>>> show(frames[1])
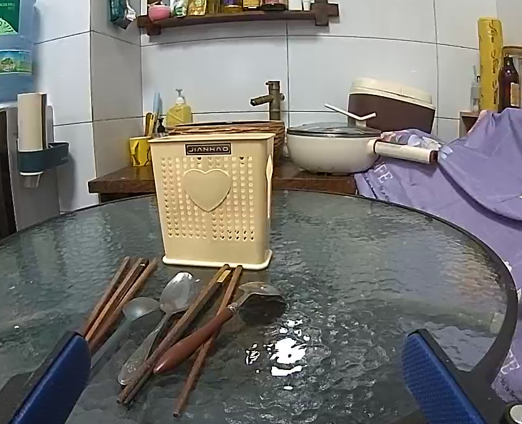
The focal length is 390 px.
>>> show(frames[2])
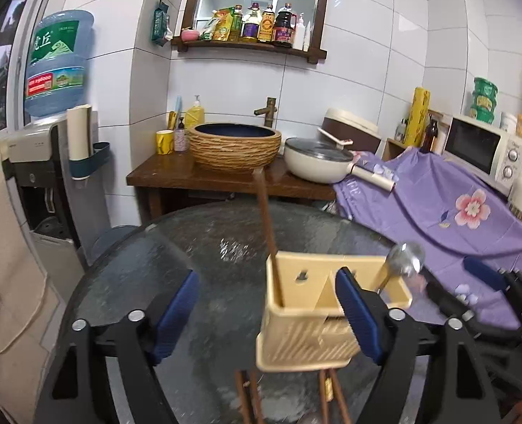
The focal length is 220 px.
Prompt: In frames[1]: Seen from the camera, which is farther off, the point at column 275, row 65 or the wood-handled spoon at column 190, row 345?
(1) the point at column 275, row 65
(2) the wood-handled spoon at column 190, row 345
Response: 1

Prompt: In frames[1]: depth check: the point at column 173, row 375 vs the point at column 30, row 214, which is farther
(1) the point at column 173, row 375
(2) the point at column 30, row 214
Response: 2

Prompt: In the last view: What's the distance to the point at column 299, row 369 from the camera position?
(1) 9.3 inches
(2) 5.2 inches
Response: 1

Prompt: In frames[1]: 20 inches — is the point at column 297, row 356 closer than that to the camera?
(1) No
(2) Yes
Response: 2

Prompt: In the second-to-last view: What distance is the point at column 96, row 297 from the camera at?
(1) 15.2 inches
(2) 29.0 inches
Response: 1

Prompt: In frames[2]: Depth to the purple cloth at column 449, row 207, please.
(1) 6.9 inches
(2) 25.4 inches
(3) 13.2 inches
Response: 2

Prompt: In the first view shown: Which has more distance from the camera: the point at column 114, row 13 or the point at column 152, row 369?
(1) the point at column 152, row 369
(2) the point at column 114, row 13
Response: 2

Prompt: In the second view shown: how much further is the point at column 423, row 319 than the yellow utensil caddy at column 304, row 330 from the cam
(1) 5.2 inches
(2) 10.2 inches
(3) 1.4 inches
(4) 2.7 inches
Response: 1

